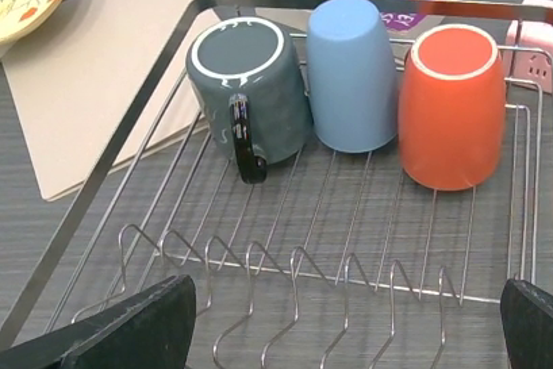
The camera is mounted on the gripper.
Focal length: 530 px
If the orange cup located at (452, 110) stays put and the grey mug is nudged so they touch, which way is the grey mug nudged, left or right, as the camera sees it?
Right

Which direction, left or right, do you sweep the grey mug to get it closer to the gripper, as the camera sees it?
Right

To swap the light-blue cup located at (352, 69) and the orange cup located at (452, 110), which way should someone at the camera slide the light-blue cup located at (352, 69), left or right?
Right

